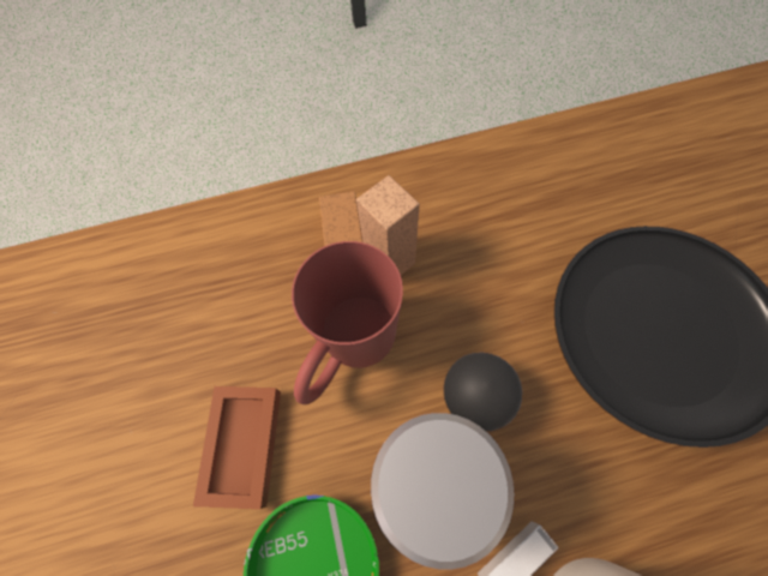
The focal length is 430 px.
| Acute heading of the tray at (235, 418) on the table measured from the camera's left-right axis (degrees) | 88 degrees |
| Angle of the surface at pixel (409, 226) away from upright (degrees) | 0 degrees |
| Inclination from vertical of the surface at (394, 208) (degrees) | 90 degrees |
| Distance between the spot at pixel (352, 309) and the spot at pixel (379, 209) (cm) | 10.4 cm |
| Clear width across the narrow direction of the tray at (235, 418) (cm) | 3.1 cm |
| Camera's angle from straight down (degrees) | 22 degrees |
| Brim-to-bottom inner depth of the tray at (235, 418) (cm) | 0.8 cm |
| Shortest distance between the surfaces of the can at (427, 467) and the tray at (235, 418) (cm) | 8.2 cm |
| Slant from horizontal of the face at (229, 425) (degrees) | 2 degrees |
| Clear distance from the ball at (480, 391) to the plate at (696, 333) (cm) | 4.6 cm |
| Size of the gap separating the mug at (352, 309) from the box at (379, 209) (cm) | 1.5 cm |
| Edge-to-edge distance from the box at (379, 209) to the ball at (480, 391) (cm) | 9.1 cm |
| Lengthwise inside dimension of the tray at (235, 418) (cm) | 6.7 cm |
